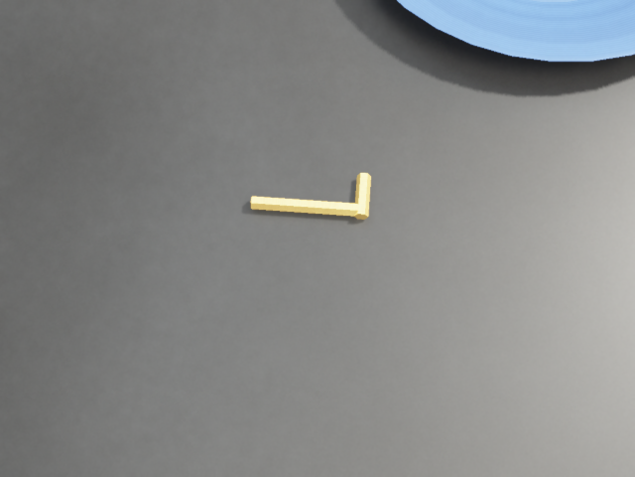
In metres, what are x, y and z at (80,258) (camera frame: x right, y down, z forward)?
(-0.104, 0.009, 0.433)

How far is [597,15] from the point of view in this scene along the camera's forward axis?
474 millimetres

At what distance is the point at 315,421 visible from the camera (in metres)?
0.40

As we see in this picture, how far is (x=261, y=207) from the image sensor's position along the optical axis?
0.44 m

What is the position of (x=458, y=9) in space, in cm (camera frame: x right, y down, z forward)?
(6.7, -10.9, 47.1)

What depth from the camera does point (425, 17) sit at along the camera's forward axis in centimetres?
46.2

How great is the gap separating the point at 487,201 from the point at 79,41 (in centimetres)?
21.1

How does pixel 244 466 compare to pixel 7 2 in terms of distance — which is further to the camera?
pixel 7 2

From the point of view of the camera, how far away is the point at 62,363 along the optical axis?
414mm

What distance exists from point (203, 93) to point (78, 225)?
8.6 cm

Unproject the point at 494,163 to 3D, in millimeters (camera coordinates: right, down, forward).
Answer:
(81, -34, 451)

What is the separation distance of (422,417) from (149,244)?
0.14m

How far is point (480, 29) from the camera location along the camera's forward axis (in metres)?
0.46

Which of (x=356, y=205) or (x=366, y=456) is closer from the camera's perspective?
(x=366, y=456)

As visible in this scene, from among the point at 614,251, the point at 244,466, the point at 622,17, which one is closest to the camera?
the point at 244,466

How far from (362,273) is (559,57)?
13.5cm

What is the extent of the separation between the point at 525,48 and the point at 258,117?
12.7 cm

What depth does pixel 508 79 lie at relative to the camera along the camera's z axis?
18.51 inches

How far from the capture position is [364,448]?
39.8cm

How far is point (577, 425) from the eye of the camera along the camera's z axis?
0.40 metres

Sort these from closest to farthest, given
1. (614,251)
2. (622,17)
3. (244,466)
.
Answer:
(244,466) → (614,251) → (622,17)

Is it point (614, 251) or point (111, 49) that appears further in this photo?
point (111, 49)

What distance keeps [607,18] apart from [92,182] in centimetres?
25.4
